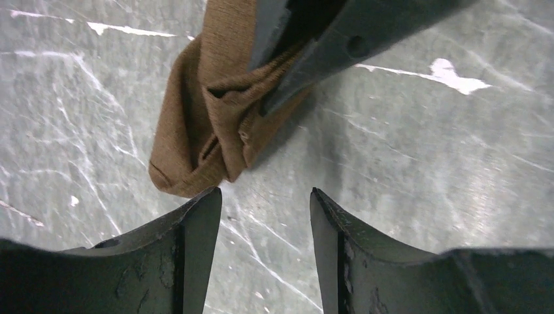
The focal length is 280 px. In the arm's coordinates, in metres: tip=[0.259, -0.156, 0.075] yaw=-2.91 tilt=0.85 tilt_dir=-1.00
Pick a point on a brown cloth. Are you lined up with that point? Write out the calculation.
Brown cloth: pixel (198, 116)
Going straight down, the gripper lands at: (299, 174)
Offset right in the image ≈ -0.070 m
Offset up in the image ≈ 0.042 m
Image right, in the arm's axes = (cos(yaw), sin(yaw)) = (cos(-2.91), sin(-2.91)) = (-0.973, -0.230)
Image up, in the arm's axes = (-sin(yaw), cos(yaw)) = (0.230, -0.973)
Move = offset right · image right + offset up · image up = -0.070 · (-0.973, -0.230) + 0.042 · (0.230, -0.973) = (0.078, -0.025) m
Target = tip + move = (0.259, -0.156) + (0.078, -0.025) = (0.337, -0.181) m
Length of the move = √(0.078² + (-0.025)²) = 0.082 m
Lined up (within 0.02 m)? 0.082 ≥ 0.02, so no
